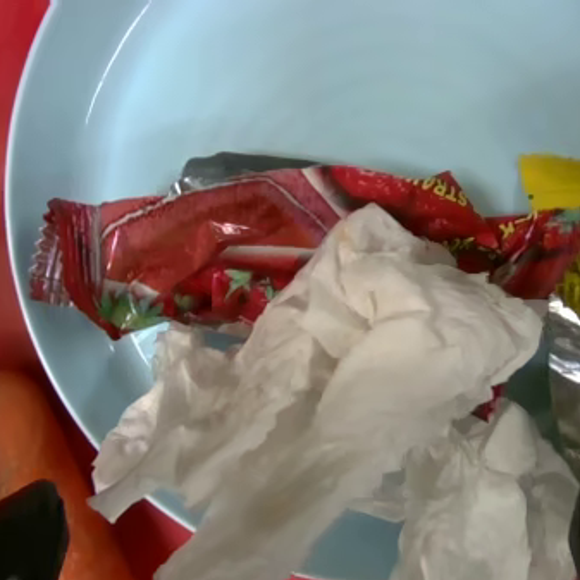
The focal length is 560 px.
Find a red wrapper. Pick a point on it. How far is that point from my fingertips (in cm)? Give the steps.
Where the fingertips would meet: at (317, 509), depth ≈ 9.5 cm
Red wrapper: at (186, 257), depth ≈ 12.3 cm
Ahead = object depth - fingertip depth = 12.3 - 9.5 = 2.8 cm
Right of the fingertips ≈ -2.9 cm
Down from the fingertips ≈ -4.6 cm
Straight-line distance = sqrt(ahead^2 + right^2 + down^2) = sqrt(2.8^2 + (-2.9)^2 + (-4.6)^2) = 6.1 cm
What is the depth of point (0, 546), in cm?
7.6
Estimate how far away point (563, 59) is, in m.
0.140
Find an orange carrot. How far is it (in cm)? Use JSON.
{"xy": [18, 431], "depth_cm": 14.5}
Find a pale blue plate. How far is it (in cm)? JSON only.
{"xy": [412, 86], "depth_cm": 14.3}
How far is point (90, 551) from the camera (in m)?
0.144
